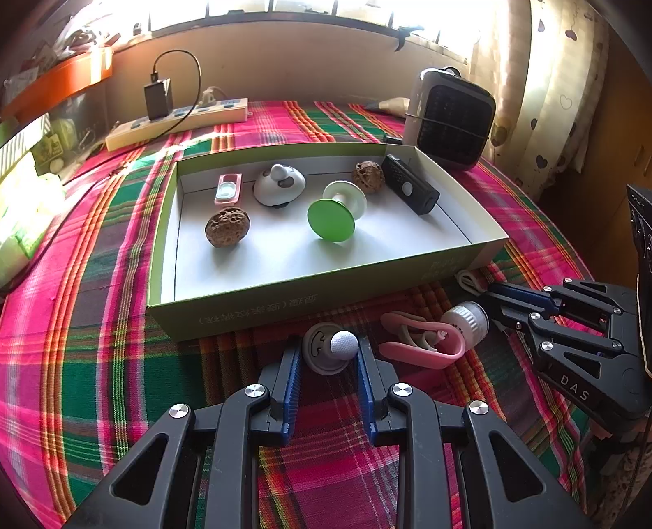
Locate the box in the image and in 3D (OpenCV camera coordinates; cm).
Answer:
(327, 294), at (0.1, 1.5, 12.6)

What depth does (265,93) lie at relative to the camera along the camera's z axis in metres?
0.465

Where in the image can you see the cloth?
[100,368]

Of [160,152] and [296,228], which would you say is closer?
[296,228]

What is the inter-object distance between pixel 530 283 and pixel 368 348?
19.7 cm

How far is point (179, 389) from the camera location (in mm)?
101

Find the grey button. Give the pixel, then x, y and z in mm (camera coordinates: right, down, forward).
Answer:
(322, 357), at (-1, 44, 113)

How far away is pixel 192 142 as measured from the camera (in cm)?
27.6

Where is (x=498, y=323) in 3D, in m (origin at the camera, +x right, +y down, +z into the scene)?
(0.125, 0.041, 0.150)

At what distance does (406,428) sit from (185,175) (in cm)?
22.8

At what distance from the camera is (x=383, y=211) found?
21.1cm

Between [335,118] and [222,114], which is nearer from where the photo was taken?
[222,114]

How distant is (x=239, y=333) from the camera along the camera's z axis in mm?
126

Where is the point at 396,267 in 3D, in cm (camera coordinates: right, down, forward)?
(3.7, 0.1, 12.9)

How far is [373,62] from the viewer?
1.477ft

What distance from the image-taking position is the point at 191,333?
4.44 inches

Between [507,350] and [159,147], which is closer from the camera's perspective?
[507,350]

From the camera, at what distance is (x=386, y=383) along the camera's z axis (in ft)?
0.261

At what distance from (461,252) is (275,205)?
140 mm

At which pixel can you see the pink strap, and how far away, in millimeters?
[425,353], 115 millimeters

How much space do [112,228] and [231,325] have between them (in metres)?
0.161
